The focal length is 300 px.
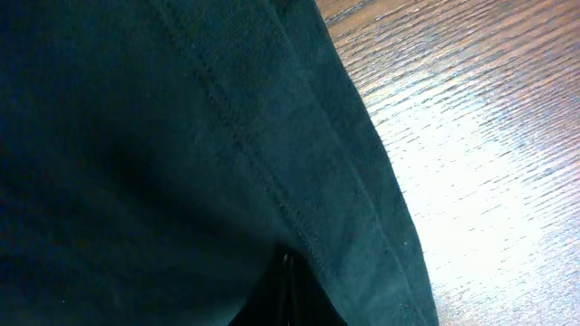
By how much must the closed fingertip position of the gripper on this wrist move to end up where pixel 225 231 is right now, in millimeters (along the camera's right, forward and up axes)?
(-18, -7, 14)

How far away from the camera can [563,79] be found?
0.09 m

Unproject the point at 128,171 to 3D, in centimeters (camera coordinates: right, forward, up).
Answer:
(-4.2, 7.8, -0.3)

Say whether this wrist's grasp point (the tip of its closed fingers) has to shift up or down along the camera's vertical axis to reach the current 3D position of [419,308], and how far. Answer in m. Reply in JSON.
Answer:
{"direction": "down", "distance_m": 0.022}

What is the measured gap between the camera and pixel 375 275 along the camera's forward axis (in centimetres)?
10.1

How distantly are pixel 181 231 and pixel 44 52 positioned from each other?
0.180 ft

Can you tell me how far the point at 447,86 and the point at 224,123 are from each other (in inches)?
2.58

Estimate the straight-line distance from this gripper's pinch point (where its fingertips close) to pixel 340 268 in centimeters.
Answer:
1.8

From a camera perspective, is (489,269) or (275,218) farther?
(489,269)

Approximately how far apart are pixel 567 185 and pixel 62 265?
0.553 ft

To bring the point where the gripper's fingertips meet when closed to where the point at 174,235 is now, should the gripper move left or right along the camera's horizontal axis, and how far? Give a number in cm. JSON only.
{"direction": "left", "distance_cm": 3.3}

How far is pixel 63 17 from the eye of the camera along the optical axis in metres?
0.07

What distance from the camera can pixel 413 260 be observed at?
10.4 cm

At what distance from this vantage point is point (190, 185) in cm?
8.1

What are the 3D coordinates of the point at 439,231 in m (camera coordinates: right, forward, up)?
(0.054, 0.103, -0.024)

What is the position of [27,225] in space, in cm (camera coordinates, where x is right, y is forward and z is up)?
(-7.0, 7.8, -1.7)

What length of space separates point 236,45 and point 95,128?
41mm

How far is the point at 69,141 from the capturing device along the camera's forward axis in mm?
73

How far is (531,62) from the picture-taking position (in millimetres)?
88

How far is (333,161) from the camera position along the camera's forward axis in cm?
8.6

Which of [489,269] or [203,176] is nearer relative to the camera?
[203,176]

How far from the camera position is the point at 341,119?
8.2 cm

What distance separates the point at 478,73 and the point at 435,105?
1.5 cm
